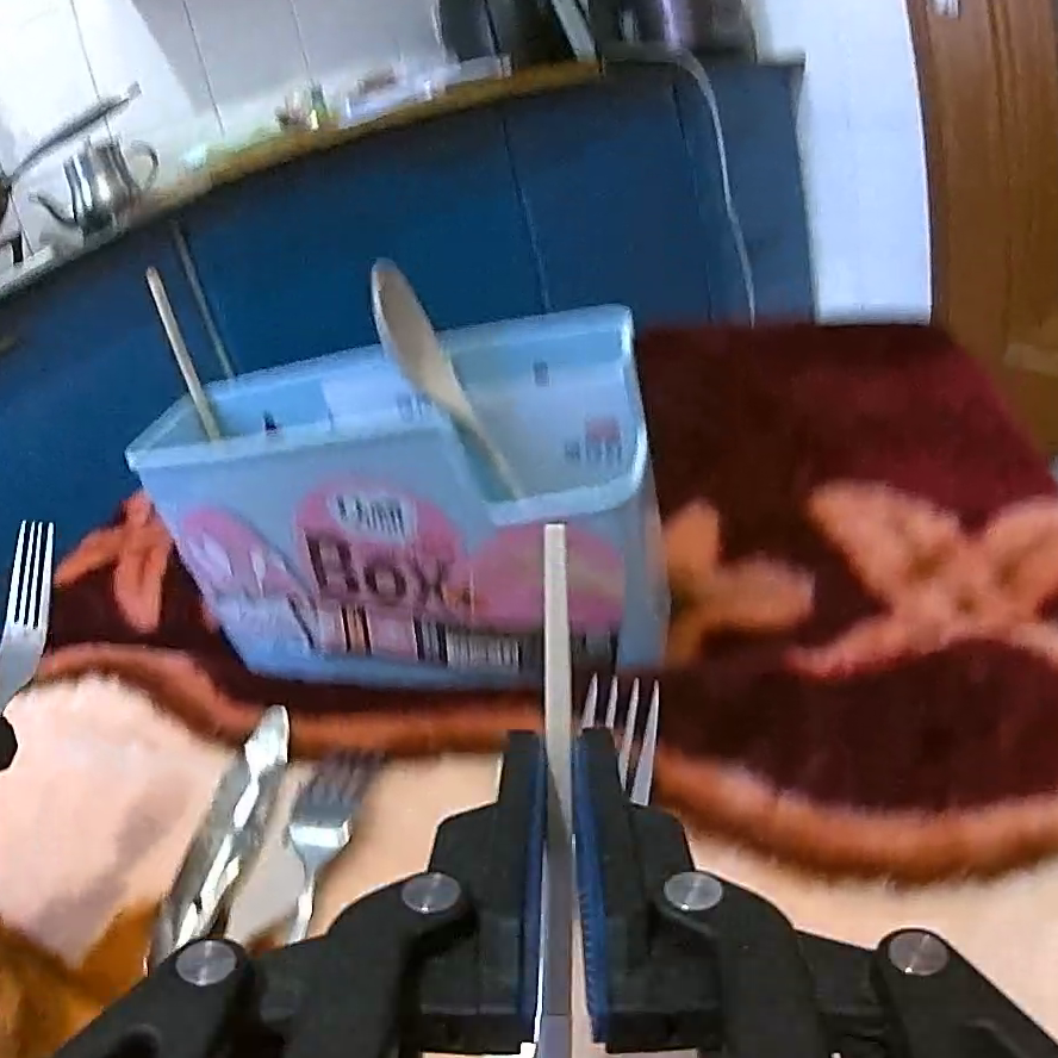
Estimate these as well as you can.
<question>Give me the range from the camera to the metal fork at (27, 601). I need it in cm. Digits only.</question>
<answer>19.3</answer>
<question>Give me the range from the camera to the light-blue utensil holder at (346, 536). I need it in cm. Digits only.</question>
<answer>23.7</answer>
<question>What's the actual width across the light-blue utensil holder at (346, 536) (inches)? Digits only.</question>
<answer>5.1</answer>
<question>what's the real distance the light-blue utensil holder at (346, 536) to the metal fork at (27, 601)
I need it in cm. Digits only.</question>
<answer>11.3</answer>
